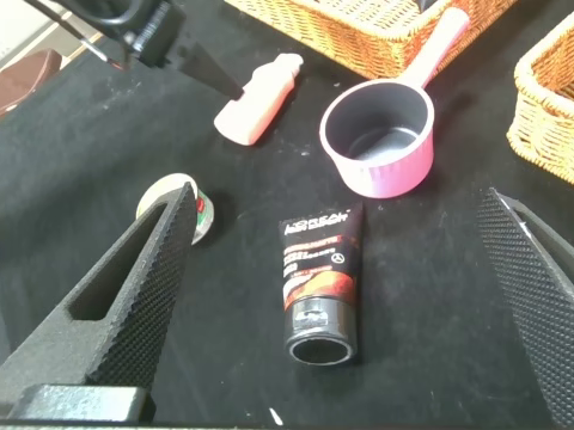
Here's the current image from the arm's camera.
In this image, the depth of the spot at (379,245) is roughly 305 mm.
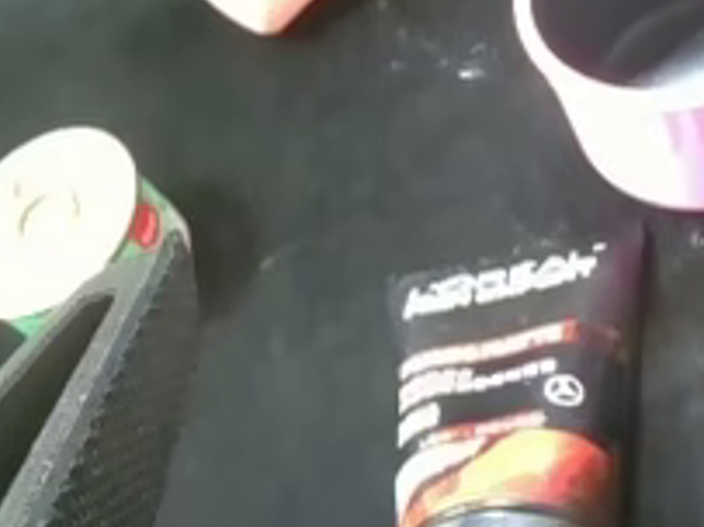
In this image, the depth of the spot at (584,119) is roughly 289 mm.
